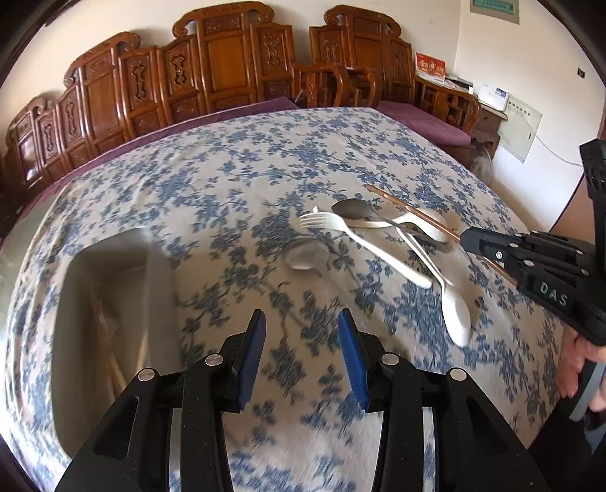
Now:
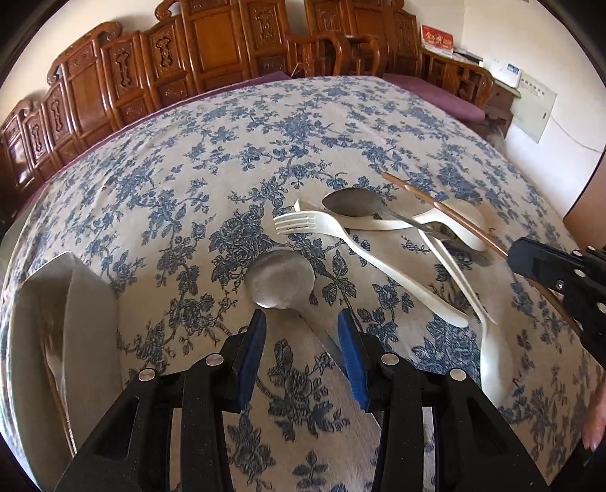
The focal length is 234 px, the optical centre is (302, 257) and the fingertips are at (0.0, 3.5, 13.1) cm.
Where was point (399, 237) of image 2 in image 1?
[382, 232]
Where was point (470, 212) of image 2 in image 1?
[436, 215]
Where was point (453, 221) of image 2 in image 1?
[421, 220]
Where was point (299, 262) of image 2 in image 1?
[317, 245]
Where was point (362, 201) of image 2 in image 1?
[357, 208]
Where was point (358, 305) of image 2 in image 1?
[356, 271]
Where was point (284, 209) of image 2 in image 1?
[304, 212]
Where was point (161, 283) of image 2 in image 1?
[215, 258]
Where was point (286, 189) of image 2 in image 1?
[304, 200]
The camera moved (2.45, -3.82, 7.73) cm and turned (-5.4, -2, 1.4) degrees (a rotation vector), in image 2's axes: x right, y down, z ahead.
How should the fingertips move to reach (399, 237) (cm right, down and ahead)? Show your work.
Match in image 1: (382, 232)
Lens distortion: small
With the camera's turn undone = (382, 232) rotated by (5.4, 2, -1.4) degrees = (392, 207)
Disparity in y = 207 - 237 = -30 px
Pixels from centre = 207 - 257 = -50 px
Depth = (focal length * move down - pixels from centre * move ahead) / disparity = (234 * (-3.82) - (-50) * 7.73) / (-30) = (-893.88 - (-386.5)) / (-30) = -507.38 / (-30) = 16.9 cm
Right of the camera ~ 7.5 cm
Down from the camera ~ -1.6 cm
Offset = (right, down, depth) - fingertips = (7.5, -1.6, 16.9) - (0.0, 3.5, 13.1) = (7.5, -5.1, 3.8) cm
Would the fingertips close on that exact spot? no
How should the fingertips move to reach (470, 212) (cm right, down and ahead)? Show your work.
Match in image 1: (436, 215)
Lens distortion: large, but it has little effect on this depth
With the camera's turn undone = (436, 215) rotated by (5.4, 2, -1.4) degrees = (449, 187)
Disparity in y = 187 - 212 = -25 px
Pixels from centre = 187 - 257 = -70 px
Depth = (focal length * move down - pixels from centre * move ahead) / disparity = (234 * (-3.82) - (-70) * 7.73) / (-25) = (-893.88 - (-541.1)) / (-25) = -352.78 / (-25) = 14.1 cm
Right of the camera ~ 12.7 cm
Down from the camera ~ -3.5 cm
Offset = (right, down, depth) - fingertips = (12.7, -3.5, 14.1) - (0.0, 3.5, 13.1) = (12.7, -7.0, 1.0) cm
Would the fingertips close on that exact spot? no
